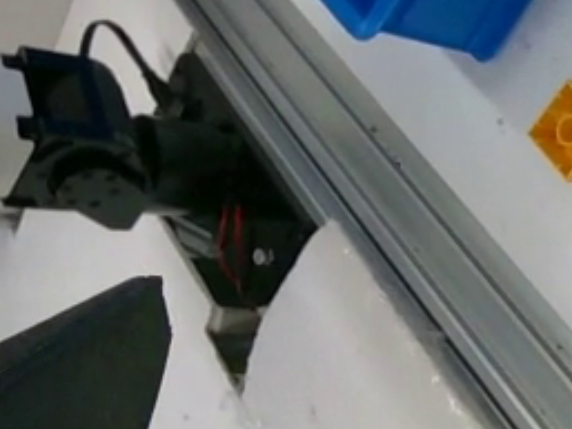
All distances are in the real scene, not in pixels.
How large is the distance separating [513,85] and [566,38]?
0.119ft

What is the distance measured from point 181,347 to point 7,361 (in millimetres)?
539

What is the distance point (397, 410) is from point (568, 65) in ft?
0.65

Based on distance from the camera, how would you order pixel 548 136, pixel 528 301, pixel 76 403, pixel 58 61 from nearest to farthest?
pixel 76 403 < pixel 548 136 < pixel 528 301 < pixel 58 61

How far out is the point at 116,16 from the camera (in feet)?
2.44

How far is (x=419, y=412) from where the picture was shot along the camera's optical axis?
44.1cm

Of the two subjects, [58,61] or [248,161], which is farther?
[248,161]

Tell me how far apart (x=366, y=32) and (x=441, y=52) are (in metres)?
0.09

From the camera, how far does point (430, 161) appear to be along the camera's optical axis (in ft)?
1.49

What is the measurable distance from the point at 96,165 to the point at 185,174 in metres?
0.07

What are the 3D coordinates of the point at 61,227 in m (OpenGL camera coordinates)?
(-0.193, -0.011, -0.815)

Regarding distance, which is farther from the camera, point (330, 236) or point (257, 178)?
point (257, 178)

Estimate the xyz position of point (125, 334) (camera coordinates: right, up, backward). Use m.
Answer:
(-0.023, -0.018, -0.138)

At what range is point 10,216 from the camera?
887 millimetres

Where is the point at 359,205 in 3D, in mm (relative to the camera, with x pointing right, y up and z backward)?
(44, 5, -512)

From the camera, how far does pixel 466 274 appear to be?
1.440ft

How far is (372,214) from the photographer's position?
1.649ft

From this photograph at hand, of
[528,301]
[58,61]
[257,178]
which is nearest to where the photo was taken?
[528,301]

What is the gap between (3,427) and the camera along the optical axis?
0.338 feet

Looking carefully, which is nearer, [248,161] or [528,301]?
[528,301]

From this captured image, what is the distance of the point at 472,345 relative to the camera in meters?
0.43

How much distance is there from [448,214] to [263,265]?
5.80 inches

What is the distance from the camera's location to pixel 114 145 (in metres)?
0.50
